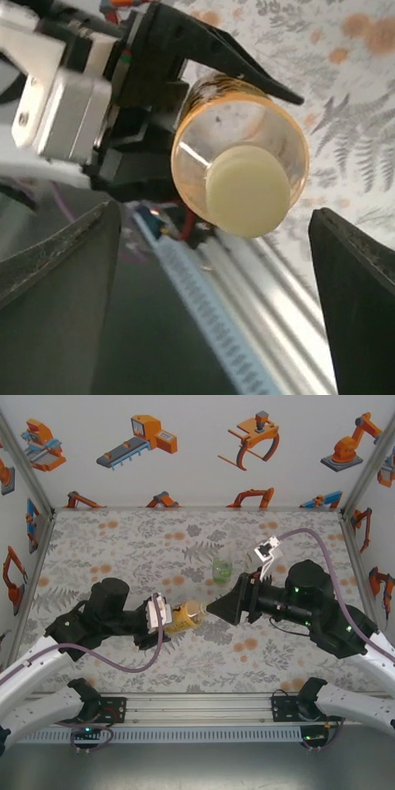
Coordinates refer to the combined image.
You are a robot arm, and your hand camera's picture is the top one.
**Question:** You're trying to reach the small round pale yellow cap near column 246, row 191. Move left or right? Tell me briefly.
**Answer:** Right, no doubt.

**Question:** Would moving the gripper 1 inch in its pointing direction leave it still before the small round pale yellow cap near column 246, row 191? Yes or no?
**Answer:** no

